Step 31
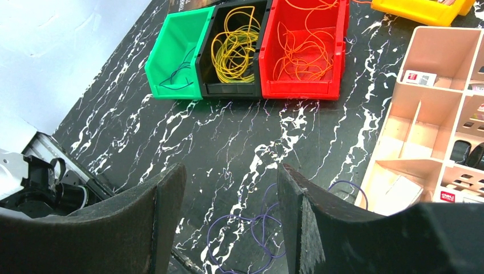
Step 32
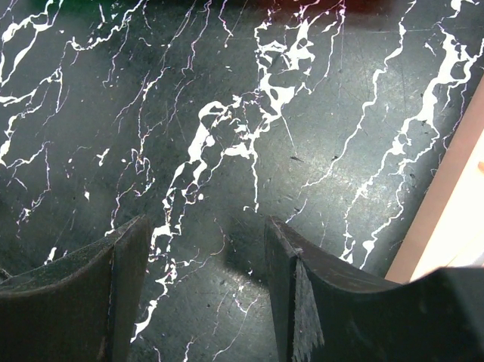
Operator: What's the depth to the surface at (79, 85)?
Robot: 27.6cm
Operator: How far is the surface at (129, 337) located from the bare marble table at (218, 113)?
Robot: 17.7cm
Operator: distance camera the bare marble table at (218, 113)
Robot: 25.3cm
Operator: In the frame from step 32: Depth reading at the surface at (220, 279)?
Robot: 23.9cm
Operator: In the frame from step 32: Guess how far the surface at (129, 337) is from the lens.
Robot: 11.4cm
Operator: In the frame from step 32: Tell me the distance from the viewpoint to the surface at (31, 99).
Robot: 28.3cm
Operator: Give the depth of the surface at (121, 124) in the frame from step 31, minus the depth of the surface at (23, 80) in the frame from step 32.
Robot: 28.5cm
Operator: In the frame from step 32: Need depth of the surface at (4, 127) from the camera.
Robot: 28.5cm
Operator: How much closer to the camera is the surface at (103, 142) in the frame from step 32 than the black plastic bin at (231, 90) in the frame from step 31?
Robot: 16.9cm
